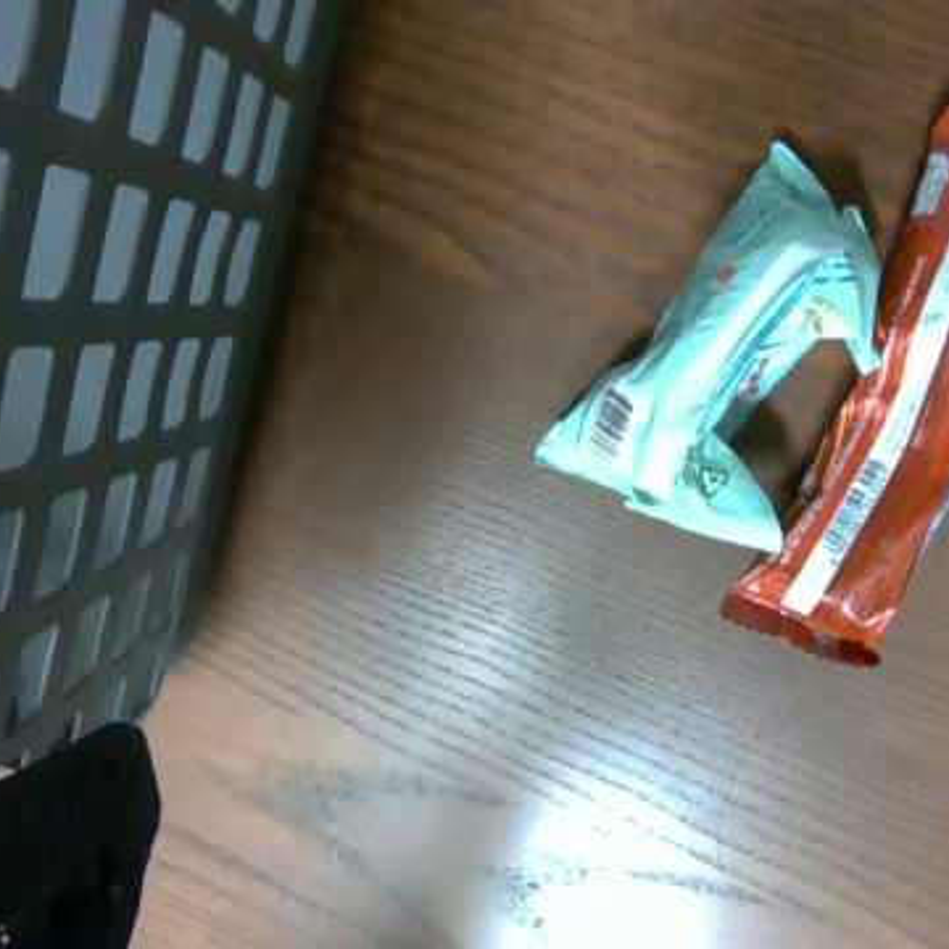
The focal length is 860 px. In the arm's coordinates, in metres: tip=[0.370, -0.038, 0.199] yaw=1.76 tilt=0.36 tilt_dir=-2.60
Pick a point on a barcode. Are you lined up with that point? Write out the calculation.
Barcode: pixel (873, 473)
Going straight down, the gripper lands at: (630, 502)
Offset right in the picture ≈ 0.074 m
Offset up in the picture ≈ 0.016 m
Picture right, in the arm's axes = (cos(yaw), sin(yaw)) = (cos(1.76), sin(1.76)) = (-0.188, 0.982)
Picture up, in the arm's axes = (-sin(yaw), cos(yaw)) = (-0.982, -0.188)
Move = offset right · picture right + offset up · picture up = 0.074 · (-0.188, 0.982) + 0.016 · (-0.982, -0.188) = (-0.030, 0.070) m
Goal = tip + move = (0.370, -0.038) + (-0.030, 0.070) = (0.340, 0.032) m
Length of the move = √((-0.030)² + 0.070²) = 0.076 m
Lined up (within 0.02 m)? 0.076 ≥ 0.02, so no
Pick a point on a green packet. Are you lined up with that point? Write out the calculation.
Green packet: pixel (778, 288)
Going straight down, the gripper lands at: (630, 502)
Offset right in the picture ≈ 0.042 m
Offset up in the picture ≈ 0.069 m
Picture right, in the arm's axes = (cos(yaw), sin(yaw)) = (cos(1.76), sin(1.76)) = (-0.188, 0.982)
Picture up, in the arm's axes = (-sin(yaw), cos(yaw)) = (-0.982, -0.188)
Move = offset right · picture right + offset up · picture up = 0.042 · (-0.188, 0.982) + 0.069 · (-0.982, -0.188) = (-0.076, 0.028) m
Goal = tip + move = (0.370, -0.038) + (-0.076, 0.028) = (0.294, -0.010) m
Length of the move = √((-0.076)² + 0.028²) = 0.081 m
Lined up (within 0.02 m)? 0.081 ≥ 0.02, so no
